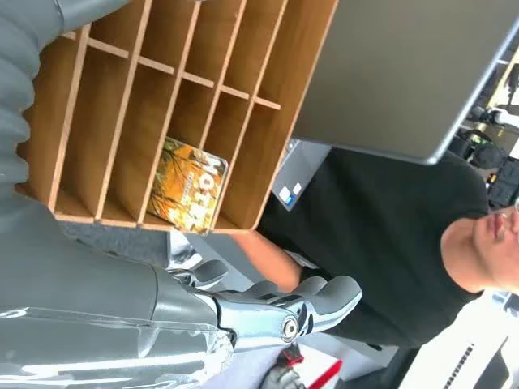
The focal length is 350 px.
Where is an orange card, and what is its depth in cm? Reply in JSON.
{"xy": [186, 183], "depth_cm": 22.6}
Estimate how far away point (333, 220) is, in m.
0.790
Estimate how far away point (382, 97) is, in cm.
21.1
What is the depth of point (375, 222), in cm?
74.8
